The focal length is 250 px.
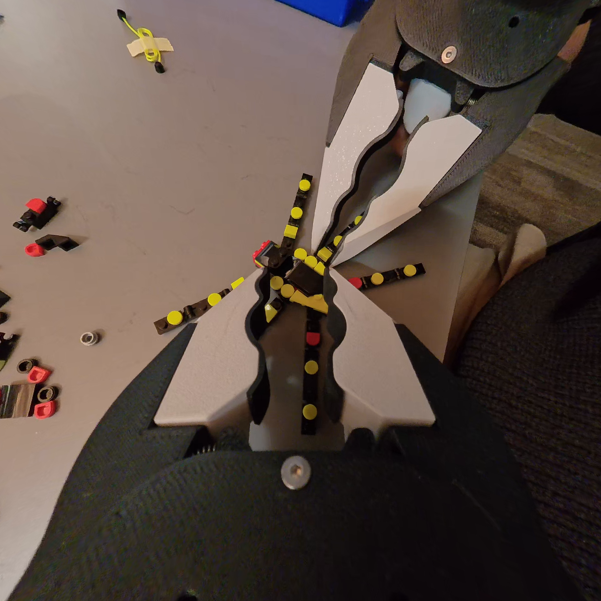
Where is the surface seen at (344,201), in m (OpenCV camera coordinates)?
(0.027, -0.060, 0.154)

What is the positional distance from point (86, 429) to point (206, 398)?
116 millimetres

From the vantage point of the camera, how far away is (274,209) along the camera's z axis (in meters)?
0.186

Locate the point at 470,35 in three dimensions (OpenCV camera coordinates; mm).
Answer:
(72, -113, 107)

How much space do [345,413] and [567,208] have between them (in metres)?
1.776

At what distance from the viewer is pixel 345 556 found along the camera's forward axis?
0.040 meters

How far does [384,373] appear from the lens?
7.6 centimetres

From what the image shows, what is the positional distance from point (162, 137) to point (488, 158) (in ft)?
0.704

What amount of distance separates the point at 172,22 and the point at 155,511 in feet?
1.165

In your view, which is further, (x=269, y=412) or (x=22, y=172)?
(x=22, y=172)

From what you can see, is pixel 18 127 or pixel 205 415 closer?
pixel 205 415

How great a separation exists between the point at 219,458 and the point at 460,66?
17.2cm

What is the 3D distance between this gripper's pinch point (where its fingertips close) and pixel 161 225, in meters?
0.103

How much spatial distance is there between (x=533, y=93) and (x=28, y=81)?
1.069 feet

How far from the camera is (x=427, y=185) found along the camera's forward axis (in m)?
0.132

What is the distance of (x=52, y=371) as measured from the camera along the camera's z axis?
13.8 centimetres

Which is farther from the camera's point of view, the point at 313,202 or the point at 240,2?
the point at 240,2

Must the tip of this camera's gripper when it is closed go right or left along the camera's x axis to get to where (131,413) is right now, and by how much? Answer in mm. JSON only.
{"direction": "left", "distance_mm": 43}

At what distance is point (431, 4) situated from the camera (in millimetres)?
108

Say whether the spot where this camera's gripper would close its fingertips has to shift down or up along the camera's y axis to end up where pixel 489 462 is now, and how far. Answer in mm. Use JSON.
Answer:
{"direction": "down", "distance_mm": 50}

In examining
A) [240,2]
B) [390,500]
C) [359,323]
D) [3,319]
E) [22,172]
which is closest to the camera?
[390,500]

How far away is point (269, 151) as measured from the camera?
20.1cm

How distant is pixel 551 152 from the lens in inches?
51.88

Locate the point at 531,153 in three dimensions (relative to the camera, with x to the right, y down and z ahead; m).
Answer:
(1.193, -0.759, 1.299)

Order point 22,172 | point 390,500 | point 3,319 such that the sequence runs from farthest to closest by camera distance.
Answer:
point 22,172, point 3,319, point 390,500

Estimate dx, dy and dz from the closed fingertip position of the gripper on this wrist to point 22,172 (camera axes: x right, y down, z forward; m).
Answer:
(-0.187, -0.072, 0.017)

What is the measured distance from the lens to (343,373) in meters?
0.076
